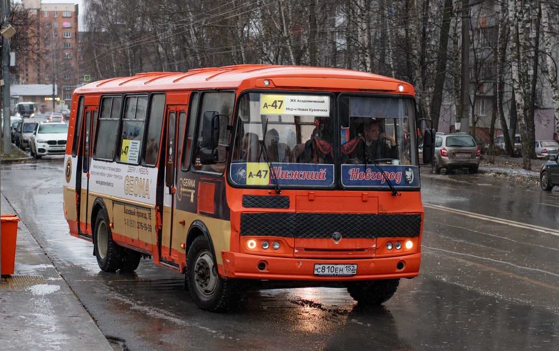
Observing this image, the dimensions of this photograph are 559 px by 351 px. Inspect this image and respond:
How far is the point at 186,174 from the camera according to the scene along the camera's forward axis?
789 centimetres

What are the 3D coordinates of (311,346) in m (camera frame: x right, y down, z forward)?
(0.27, 1.45, 6.19)

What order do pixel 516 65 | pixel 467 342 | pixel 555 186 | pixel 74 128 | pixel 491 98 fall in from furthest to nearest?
pixel 491 98 → pixel 516 65 → pixel 555 186 → pixel 74 128 → pixel 467 342

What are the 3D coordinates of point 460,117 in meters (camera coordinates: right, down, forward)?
(8.08, -2.61, 32.59)

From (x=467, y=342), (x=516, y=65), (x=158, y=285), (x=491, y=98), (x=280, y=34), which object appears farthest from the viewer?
(x=491, y=98)

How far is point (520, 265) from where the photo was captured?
33.7ft

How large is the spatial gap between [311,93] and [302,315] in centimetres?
223

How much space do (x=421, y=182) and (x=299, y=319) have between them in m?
18.4

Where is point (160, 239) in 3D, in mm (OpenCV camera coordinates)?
(-1391, 755, 8539)

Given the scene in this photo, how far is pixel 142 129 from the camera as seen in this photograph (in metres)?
9.16

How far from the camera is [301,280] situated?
23.3ft

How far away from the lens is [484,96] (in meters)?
58.3

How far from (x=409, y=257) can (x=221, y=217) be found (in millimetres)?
1907

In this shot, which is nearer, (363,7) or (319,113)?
(319,113)

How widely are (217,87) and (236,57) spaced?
3986 centimetres

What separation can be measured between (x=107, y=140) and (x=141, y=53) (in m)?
56.6

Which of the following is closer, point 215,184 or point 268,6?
point 215,184

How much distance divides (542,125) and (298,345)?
50.6 m

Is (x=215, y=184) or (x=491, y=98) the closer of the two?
(x=215, y=184)

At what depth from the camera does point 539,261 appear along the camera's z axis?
10562 millimetres

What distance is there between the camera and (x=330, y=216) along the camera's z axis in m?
6.96

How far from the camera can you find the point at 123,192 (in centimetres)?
948

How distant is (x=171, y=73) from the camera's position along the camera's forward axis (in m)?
9.70
